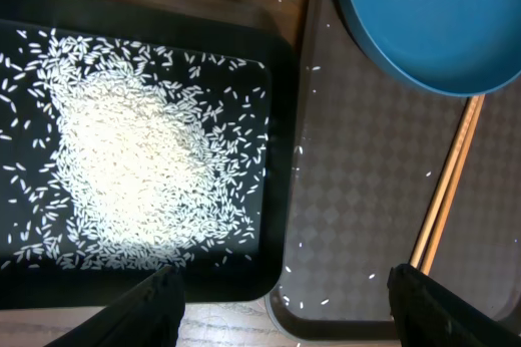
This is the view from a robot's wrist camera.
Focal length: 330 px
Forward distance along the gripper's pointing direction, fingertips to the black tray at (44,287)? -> 84 millimetres
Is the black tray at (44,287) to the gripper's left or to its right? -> Left
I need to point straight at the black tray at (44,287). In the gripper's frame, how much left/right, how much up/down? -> Left 157 millimetres / down 92 millimetres
